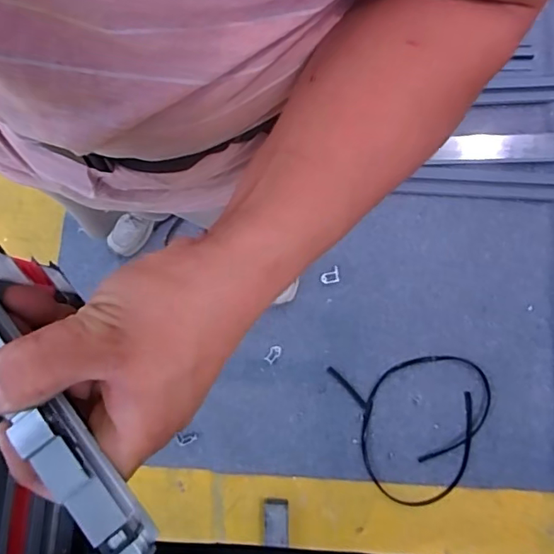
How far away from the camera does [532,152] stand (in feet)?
4.53

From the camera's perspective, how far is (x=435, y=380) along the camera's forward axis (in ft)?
4.22

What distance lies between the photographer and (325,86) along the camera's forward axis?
0.26 meters

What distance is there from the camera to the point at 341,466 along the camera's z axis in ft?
4.15

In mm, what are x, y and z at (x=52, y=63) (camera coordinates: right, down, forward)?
(-114, -108, 244)

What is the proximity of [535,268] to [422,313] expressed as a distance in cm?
31.5

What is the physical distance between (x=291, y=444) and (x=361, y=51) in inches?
43.77

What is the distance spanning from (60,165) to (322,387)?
1006 mm

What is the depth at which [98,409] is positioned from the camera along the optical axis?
220 millimetres

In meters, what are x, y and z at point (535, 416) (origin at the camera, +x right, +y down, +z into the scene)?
(0.636, 0.341, 1.297)

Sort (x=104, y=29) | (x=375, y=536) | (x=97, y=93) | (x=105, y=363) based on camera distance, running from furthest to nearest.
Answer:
(x=375, y=536) → (x=97, y=93) → (x=104, y=29) → (x=105, y=363)

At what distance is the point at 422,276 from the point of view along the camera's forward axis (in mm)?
1343

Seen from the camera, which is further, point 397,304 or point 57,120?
point 397,304

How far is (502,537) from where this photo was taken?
4.132 ft

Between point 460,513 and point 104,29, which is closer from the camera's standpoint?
point 104,29

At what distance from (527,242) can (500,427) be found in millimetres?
473

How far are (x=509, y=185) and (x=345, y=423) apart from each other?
2.538ft

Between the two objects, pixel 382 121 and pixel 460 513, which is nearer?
pixel 382 121

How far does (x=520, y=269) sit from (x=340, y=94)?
124.1 cm

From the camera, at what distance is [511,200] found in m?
1.36

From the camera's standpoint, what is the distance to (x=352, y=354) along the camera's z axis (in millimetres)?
1306

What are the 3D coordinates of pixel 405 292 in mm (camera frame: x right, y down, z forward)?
(334, 35, 1341)

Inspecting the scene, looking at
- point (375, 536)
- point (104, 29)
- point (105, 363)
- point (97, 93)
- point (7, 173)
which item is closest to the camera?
point (105, 363)
